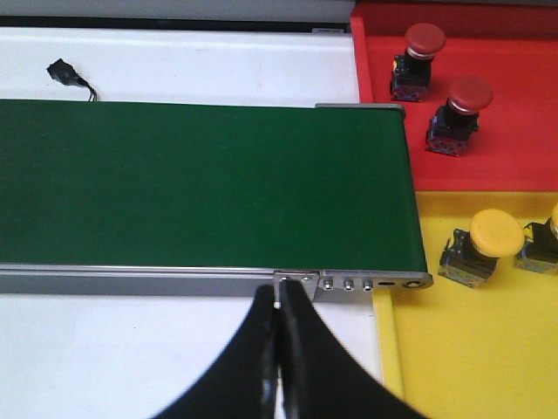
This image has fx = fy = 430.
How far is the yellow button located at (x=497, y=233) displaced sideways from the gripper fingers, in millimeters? Right: 156 millimeters
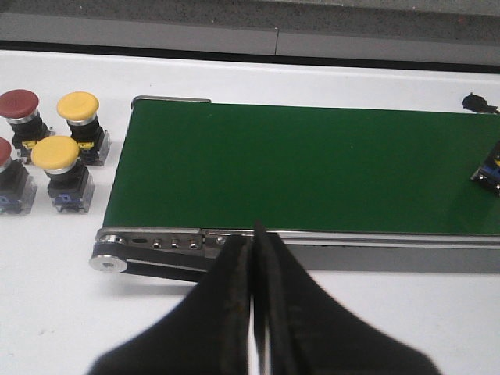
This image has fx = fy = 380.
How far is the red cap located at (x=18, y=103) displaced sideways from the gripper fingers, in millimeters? Left: 218 millimeters
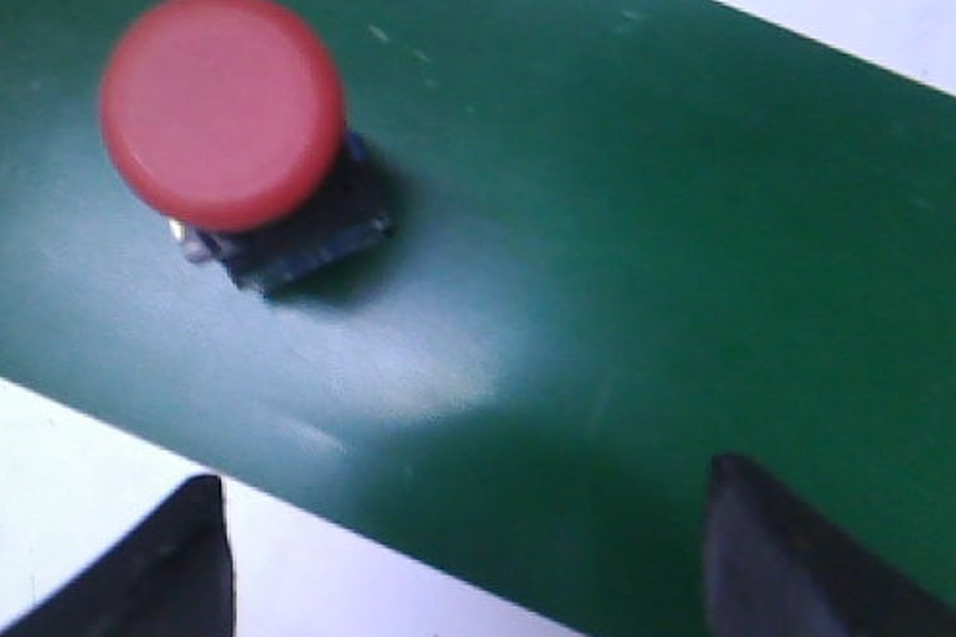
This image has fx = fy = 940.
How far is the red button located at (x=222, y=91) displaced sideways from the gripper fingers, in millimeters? Left: 39 millimeters
